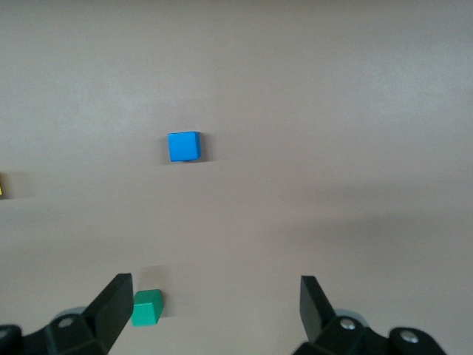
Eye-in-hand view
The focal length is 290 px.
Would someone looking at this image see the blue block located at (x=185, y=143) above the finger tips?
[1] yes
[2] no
1
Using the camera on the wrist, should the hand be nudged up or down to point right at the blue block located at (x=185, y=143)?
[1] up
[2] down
1
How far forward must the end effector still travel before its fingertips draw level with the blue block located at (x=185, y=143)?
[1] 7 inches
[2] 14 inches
2
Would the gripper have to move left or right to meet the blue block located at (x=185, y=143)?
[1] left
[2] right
1
